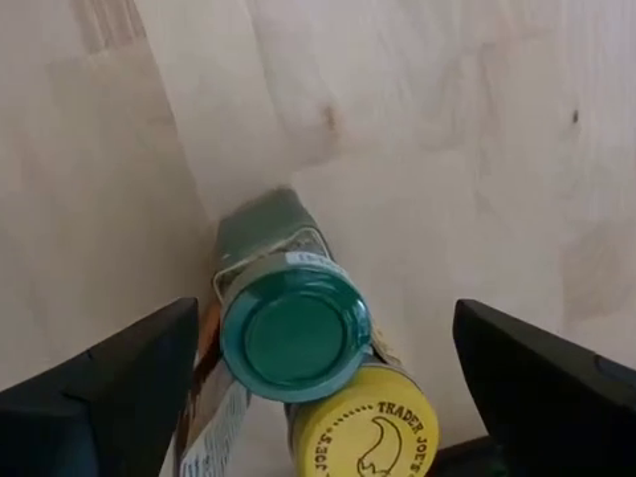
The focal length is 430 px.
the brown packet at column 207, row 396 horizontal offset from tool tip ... Left: 4cm
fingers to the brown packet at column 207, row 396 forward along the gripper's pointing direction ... 2cm
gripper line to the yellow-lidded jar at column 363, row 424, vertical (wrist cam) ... Down: 4cm
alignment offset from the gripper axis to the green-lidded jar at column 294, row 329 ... Left: 1cm; down: 1cm
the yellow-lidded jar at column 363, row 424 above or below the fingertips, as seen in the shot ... Below
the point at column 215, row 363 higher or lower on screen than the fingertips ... Lower
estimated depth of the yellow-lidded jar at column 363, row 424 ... 13cm
